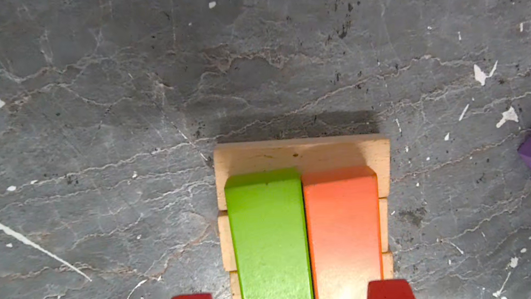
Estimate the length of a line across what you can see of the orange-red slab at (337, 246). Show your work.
Actual span ≈ 2.9 cm
Opposite edges: (310, 250), (380, 242)
Span in pixels = √((380 - 310)² + (250 - 242)²) = 70 px
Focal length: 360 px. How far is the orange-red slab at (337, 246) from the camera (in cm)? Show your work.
Distance from the camera = focal length × actual span / span in pixels = 360 × 2.9 / 70 = 14.9 cm
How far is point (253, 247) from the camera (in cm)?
14.4
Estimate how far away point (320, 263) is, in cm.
14.9
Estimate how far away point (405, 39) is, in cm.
16.1
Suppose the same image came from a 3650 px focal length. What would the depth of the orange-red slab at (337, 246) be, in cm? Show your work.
Distance from the camera = focal length × actual span / span in pixels = 3650 × 2.9 / 70 = 151.2 cm
